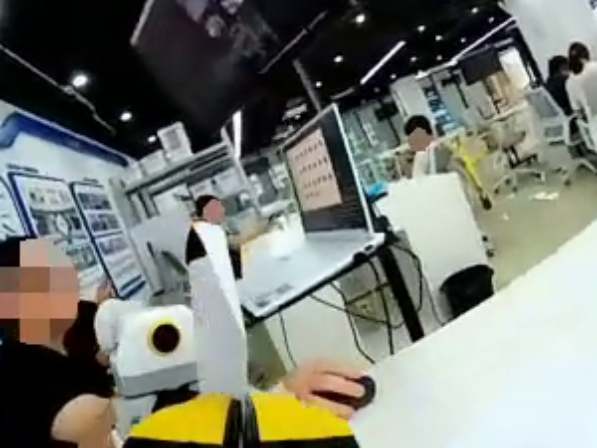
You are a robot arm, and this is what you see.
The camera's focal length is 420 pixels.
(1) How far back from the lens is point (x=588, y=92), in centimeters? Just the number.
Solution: 235.8
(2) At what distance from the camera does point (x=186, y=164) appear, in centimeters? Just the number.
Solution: 466.5
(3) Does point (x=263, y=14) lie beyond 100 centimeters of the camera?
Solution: no
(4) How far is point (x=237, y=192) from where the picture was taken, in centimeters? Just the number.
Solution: 479.4
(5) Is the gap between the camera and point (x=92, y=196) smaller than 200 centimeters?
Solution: no
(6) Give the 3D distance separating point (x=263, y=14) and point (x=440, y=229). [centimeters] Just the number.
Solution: 158.8
